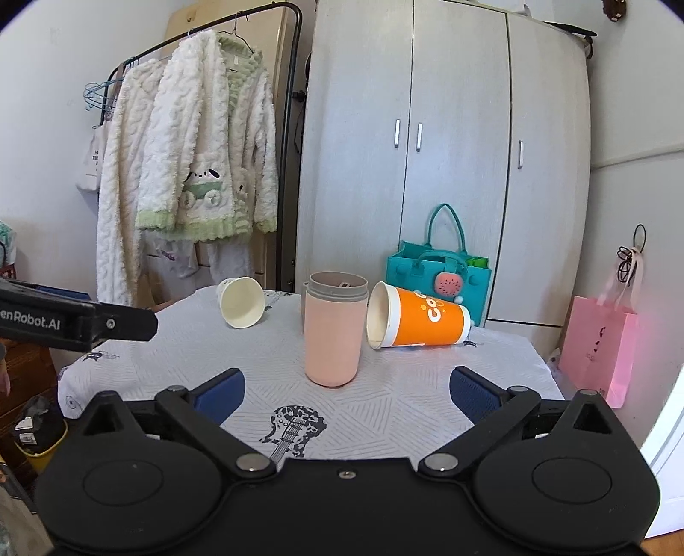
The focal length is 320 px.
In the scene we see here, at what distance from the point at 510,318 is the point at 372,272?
537 mm

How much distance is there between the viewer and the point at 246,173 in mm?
896

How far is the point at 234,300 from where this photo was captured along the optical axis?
0.438 m

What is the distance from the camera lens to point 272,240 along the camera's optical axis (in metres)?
1.267

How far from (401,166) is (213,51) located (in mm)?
688

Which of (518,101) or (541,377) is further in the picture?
(518,101)

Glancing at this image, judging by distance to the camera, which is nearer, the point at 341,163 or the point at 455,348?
the point at 455,348

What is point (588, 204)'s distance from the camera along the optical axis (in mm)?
906

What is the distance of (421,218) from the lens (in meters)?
0.998

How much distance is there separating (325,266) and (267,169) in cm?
38.8

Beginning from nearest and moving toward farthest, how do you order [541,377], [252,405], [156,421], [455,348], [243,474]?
[243,474] < [156,421] < [252,405] < [541,377] < [455,348]

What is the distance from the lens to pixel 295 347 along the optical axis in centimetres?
40.6

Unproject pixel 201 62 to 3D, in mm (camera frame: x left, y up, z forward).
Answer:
(381, 620, 604)

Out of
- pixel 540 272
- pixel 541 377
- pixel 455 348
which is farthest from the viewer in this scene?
pixel 540 272

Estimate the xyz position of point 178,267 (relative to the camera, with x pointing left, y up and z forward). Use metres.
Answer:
(0.756, 0.136, 1.288)

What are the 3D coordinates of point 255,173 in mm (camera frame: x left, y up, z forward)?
(305, 416, 980)

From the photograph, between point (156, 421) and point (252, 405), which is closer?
point (156, 421)

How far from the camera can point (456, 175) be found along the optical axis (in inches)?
36.84

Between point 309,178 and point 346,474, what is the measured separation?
41.68 inches

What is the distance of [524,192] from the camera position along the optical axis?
911 mm

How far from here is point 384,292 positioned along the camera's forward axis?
428 mm

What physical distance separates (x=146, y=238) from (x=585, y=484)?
5.447 feet

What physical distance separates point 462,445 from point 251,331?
406 millimetres
